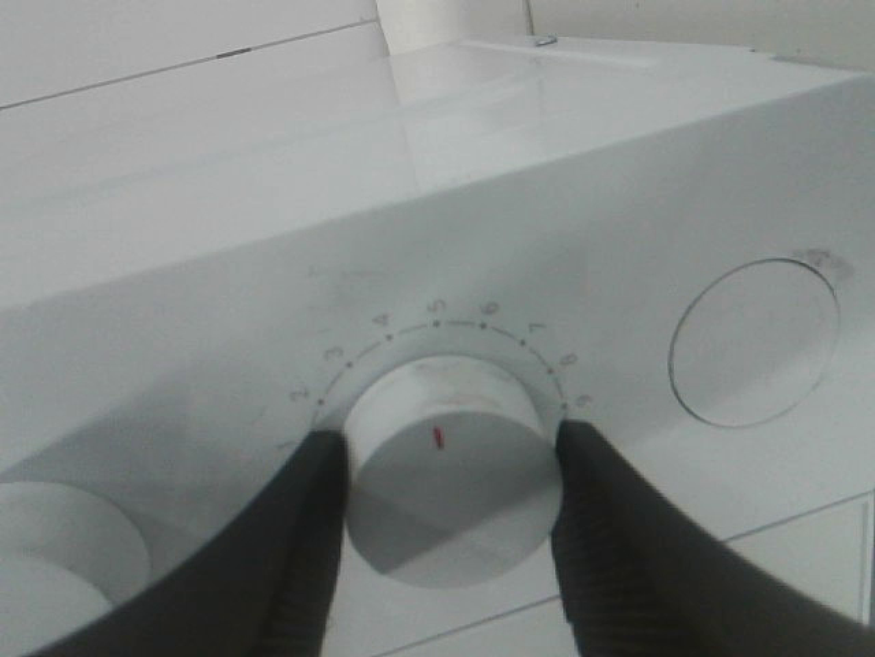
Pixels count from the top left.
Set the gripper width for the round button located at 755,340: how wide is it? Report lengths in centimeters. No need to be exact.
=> It measures about 3 centimeters.
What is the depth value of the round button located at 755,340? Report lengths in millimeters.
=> That's 125 millimeters.
